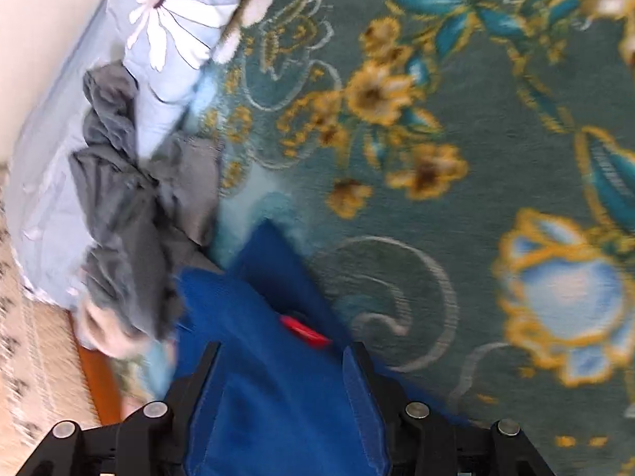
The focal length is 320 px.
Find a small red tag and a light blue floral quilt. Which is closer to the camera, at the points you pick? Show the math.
Small red tag: at (304, 330), depth ≈ 19.5 cm
Light blue floral quilt: at (182, 4), depth ≈ 21.5 cm
Compare the depths: 19.5 < 21.5
Answer: small red tag
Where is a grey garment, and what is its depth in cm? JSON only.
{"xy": [124, 210], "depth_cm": 36.8}
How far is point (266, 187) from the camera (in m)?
0.25
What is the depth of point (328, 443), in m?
0.18
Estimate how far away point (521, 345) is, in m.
0.12
